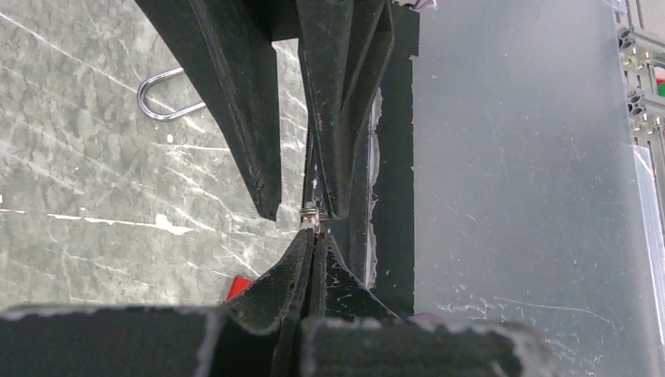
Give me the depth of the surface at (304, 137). I'd say 17.0 in.
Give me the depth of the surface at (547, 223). I'd say 20.2 in.
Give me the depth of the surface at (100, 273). I'd say 13.4 in.
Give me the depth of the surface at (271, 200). I'd say 6.0 in.
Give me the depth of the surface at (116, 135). I'd say 14.6 in.
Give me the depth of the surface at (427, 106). I'd say 19.4 in.
